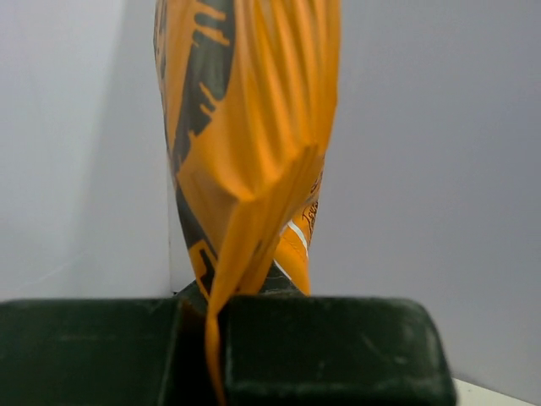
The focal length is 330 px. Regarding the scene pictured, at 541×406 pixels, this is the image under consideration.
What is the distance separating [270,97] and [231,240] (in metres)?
0.031

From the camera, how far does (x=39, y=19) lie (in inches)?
16.37

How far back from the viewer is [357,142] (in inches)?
25.61

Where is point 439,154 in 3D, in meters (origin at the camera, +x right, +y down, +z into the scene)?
(0.326, -0.096, 0.613)

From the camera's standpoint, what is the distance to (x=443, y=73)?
555mm

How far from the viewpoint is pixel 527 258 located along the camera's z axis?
2.118 feet

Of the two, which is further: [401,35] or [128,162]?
[128,162]

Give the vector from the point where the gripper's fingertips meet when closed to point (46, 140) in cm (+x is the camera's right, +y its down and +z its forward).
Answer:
(-30.6, -11.0, 32.1)

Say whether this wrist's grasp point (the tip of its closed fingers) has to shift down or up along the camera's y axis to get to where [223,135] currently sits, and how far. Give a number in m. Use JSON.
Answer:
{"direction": "up", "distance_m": 0.032}

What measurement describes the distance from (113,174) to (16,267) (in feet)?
0.728

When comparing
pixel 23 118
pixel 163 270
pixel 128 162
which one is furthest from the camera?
pixel 163 270

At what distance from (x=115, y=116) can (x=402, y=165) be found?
54.2 centimetres

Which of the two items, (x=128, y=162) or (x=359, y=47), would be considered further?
(x=128, y=162)

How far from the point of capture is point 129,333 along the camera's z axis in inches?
1.26

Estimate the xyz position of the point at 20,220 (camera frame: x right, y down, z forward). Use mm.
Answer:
(-343, 20, 462)

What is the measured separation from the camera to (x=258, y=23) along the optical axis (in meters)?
0.066

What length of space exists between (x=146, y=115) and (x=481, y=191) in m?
0.666

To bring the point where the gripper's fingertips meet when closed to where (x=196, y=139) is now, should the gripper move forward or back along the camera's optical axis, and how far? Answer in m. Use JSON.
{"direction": "back", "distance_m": 0.076}

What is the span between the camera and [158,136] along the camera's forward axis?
2.381 feet

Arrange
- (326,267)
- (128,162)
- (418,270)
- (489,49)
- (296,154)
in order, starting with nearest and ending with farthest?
(296,154)
(489,49)
(128,162)
(418,270)
(326,267)

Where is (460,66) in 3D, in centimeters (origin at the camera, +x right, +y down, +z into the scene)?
(32.5, -23.1, 54.3)

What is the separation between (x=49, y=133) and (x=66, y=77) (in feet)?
0.275

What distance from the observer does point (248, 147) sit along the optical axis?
0.227 ft

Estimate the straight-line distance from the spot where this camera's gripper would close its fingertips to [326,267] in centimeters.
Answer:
68.7

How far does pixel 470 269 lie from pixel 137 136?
29.09 inches

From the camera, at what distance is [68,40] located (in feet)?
1.508
